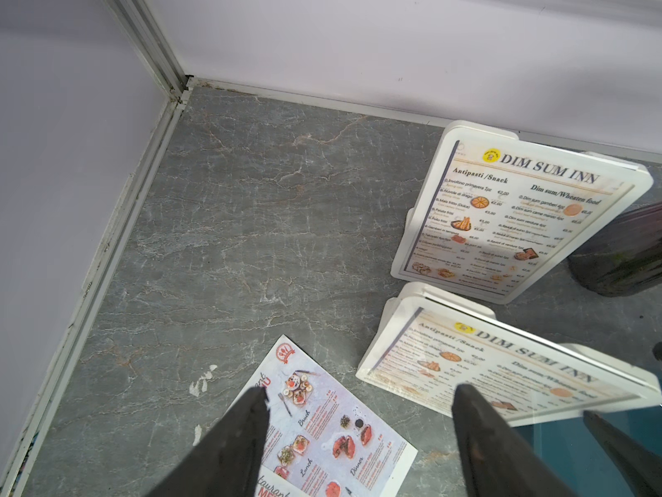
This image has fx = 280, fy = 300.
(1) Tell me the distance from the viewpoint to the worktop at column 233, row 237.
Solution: Roughly 41.7 cm.
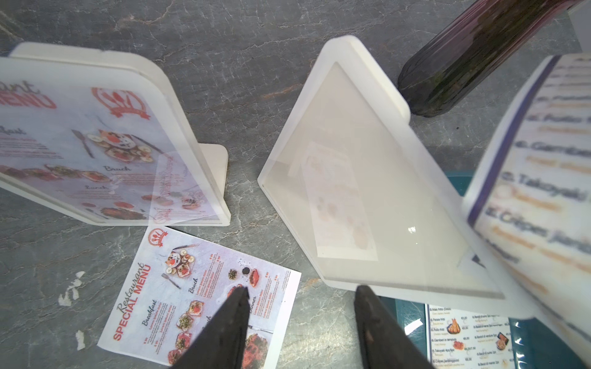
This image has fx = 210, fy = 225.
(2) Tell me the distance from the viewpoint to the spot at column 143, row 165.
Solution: Roughly 15.1 cm.
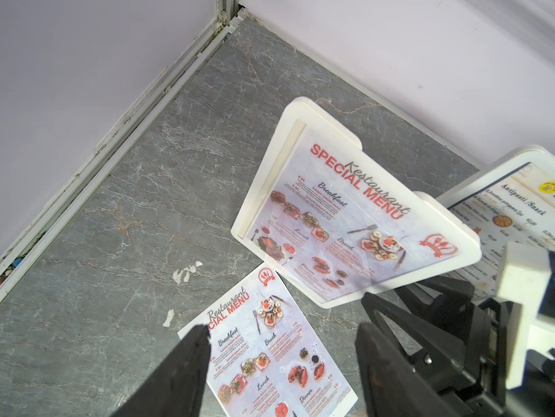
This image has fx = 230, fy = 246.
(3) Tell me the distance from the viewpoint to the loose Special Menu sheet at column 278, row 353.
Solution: Roughly 30.9 cm.
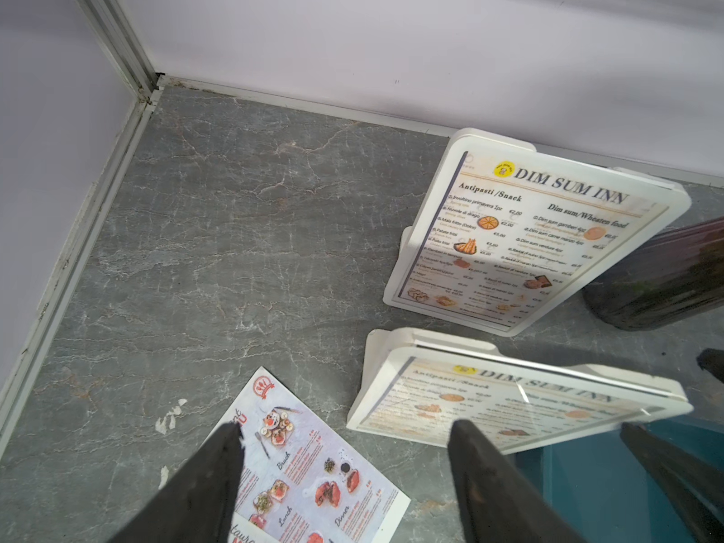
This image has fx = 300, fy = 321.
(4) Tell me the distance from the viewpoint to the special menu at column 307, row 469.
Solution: Roughly 32.5 cm.
